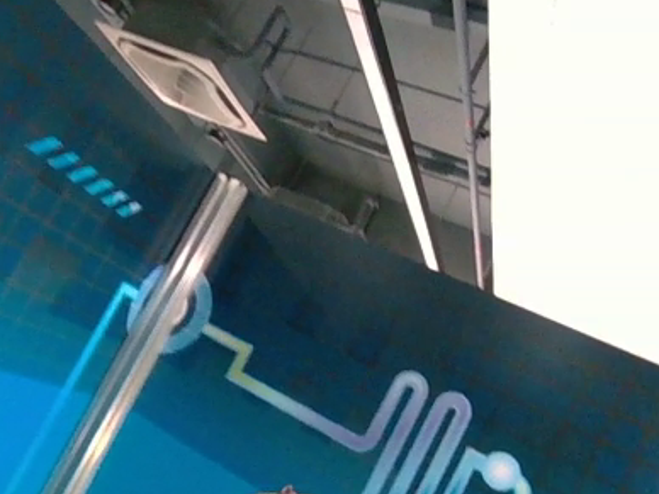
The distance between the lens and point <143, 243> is 0.819 metres.
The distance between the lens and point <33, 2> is 0.560 metres.
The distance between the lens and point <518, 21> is 1.977 metres.
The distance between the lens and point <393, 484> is 0.747 metres.
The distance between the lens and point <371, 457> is 0.763 metres.
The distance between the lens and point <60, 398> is 0.783 metres.
